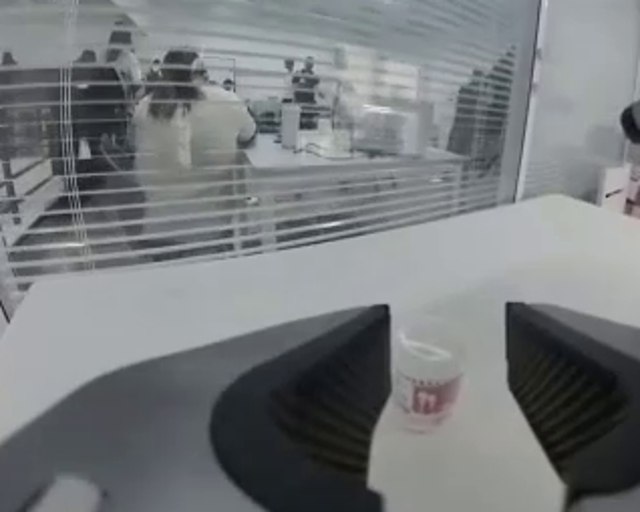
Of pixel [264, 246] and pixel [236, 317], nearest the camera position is pixel [236, 317].
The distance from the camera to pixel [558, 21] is 18.2 in.
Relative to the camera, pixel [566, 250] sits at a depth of 17.2 in.
